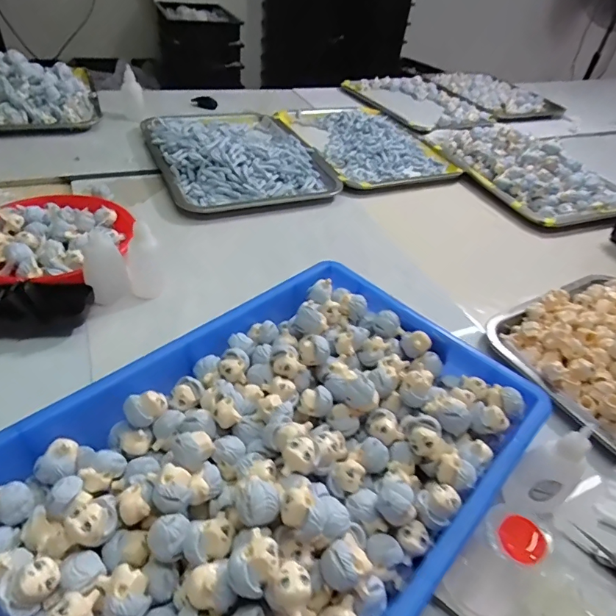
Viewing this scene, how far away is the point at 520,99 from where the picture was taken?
1161mm

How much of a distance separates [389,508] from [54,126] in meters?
0.801

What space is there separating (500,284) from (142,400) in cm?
69.9

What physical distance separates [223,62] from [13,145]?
1.302 m

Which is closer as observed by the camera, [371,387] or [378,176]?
[371,387]

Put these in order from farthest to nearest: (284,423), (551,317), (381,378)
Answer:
(551,317) → (381,378) → (284,423)

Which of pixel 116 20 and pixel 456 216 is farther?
pixel 116 20

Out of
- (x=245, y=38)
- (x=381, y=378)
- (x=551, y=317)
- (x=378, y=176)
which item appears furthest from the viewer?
(x=245, y=38)

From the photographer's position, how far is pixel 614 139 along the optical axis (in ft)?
3.592

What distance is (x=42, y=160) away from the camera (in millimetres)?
687

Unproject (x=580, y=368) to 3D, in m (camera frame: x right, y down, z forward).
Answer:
(0.258, 0.058, 0.402)

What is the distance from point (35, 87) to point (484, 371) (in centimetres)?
85.9

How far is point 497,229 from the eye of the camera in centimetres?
70.4

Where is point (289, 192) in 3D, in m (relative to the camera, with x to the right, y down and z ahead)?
(-0.028, -0.180, 0.663)

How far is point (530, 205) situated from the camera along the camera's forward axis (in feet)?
2.286

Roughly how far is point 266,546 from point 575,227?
684 millimetres

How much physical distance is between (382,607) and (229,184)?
55.2 centimetres

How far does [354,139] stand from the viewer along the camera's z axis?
822 millimetres

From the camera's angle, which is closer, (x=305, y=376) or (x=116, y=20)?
(x=305, y=376)

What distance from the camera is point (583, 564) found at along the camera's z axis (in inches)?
11.94

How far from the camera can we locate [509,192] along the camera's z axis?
27.91 inches

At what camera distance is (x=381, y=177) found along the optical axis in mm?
728

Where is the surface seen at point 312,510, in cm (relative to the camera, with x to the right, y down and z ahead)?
(0.3, 11.1, 23.3)
